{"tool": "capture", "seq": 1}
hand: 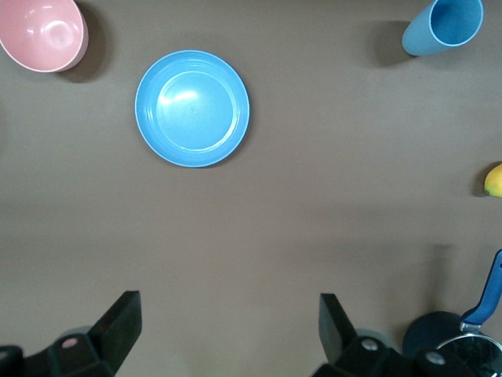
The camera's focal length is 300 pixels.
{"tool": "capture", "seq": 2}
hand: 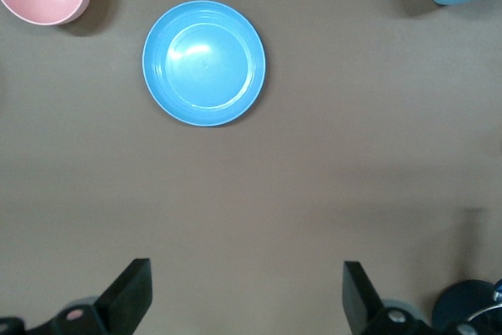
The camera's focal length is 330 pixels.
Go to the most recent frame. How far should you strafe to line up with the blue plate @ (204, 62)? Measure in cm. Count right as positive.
-9.8
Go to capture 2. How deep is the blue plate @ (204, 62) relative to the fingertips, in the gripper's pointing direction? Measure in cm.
40.1
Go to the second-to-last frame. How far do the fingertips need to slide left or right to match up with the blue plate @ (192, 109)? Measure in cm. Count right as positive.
-9.4
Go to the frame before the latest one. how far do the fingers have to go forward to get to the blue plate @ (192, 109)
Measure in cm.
40.1
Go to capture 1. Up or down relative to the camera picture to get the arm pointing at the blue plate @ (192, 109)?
up
